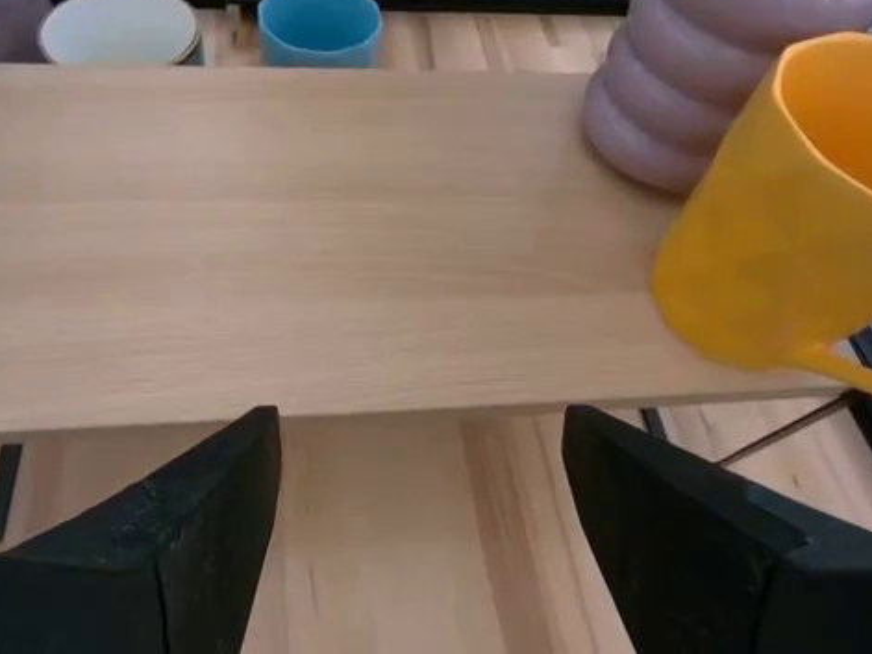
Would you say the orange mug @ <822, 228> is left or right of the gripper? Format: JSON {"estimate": "right"}
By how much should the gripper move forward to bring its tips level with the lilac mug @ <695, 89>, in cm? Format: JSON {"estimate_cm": 16.6}
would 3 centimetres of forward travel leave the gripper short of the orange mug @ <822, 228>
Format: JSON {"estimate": true}
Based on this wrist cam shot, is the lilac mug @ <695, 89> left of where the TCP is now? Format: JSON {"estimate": false}
